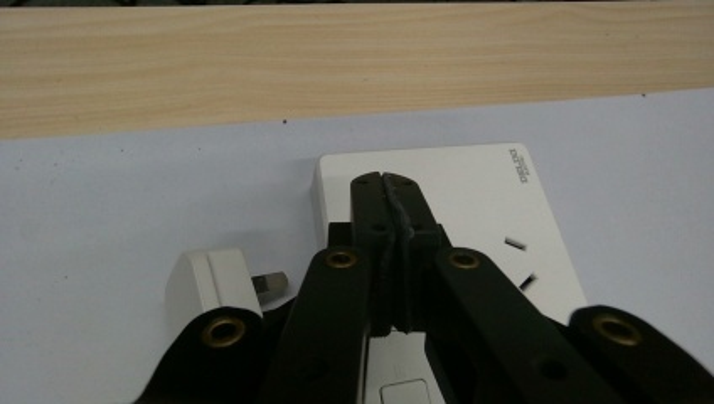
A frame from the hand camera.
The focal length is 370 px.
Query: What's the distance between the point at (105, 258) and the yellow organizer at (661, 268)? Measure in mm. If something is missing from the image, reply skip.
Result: skip
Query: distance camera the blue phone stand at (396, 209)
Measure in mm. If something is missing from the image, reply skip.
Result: skip
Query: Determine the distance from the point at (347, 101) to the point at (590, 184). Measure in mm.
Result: 129
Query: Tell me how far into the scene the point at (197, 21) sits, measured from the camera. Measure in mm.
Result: 208
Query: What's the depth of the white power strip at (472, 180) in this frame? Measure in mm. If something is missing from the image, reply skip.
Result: 136
